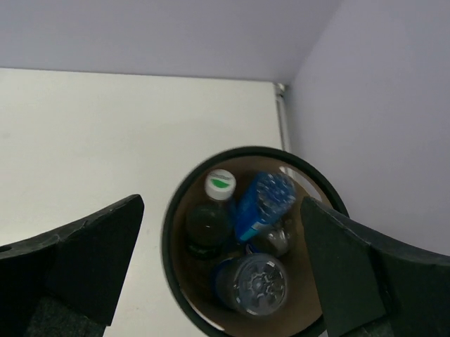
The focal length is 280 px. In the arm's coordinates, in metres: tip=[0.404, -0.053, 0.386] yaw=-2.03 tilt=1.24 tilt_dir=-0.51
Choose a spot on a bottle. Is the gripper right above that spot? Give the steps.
Bottle: at (269, 196)
Where the gripper would land: (201, 238)
Offset right in the picture ~ 0.075 m
Offset up in the picture ~ 0.046 m
Picture right, in the arm's axes = (cos(yaw), sin(yaw)) = (cos(-2.03), sin(-2.03)) = (-0.443, -0.896)
Picture up, in the arm's axes = (-sin(yaw), cos(yaw)) = (0.896, -0.443)
Move = offset right * picture right + offset up * picture up = 0.075 * (-0.443, -0.896) + 0.046 * (0.896, -0.443) = (0.008, -0.088) m
Goal = tip + move = (0.404, -0.053) + (0.008, -0.088) = (0.412, -0.141) m
Distance to move = sqrt(0.008**2 + (-0.088)**2) = 0.088 m
Lined up (within 0.02 m)? 0.088 >= 0.02, so no
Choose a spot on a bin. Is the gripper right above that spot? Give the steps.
Bin: at (300, 319)
Where the gripper would land: (201, 238)
Offset right in the picture ~ 0.096 m
Offset up in the picture ~ -0.079 m
Picture right, in the arm's axes = (cos(yaw), sin(yaw)) = (cos(-2.03), sin(-2.03)) = (-0.443, -0.896)
Picture up, in the arm's axes = (-sin(yaw), cos(yaw)) = (0.896, -0.443)
Move = offset right * picture right + offset up * picture up = 0.096 * (-0.443, -0.896) + (-0.079) * (0.896, -0.443) = (-0.113, -0.051) m
Goal = tip + move = (0.404, -0.053) + (-0.113, -0.051) = (0.291, -0.104) m
Distance to move = sqrt((-0.113)**2 + (-0.051)**2) = 0.124 m
Lined up (within 0.02 m)? 0.124 >= 0.02, so no
